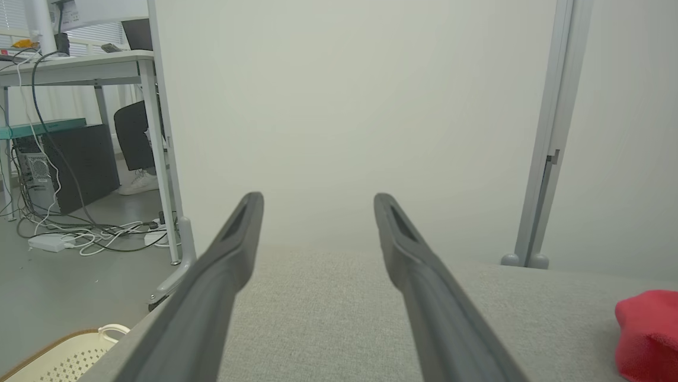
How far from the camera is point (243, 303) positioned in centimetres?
37.2

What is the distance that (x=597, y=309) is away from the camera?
35.3cm

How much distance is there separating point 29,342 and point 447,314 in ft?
3.912

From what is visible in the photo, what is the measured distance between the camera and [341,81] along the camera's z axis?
692 millimetres

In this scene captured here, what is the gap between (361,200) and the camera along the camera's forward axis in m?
0.770

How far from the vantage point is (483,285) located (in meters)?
0.407

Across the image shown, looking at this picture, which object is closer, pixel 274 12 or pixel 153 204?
pixel 274 12

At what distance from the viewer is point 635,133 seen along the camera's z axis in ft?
1.975

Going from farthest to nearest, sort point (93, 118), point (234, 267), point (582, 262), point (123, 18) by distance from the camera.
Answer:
point (93, 118)
point (123, 18)
point (582, 262)
point (234, 267)

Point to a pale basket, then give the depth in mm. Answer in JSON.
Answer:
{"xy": [50, 367], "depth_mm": 538}

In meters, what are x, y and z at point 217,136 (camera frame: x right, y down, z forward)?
(-0.348, -0.158, 0.811)

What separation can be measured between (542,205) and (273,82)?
2.361ft

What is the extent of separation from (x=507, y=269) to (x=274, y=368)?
0.368 meters

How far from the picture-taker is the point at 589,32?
567 millimetres

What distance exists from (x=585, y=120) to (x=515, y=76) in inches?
7.05

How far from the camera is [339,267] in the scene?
1.496ft

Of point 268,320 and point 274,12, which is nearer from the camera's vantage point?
point 268,320

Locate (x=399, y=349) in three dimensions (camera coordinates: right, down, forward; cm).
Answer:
(6.2, 16.2, 30.1)
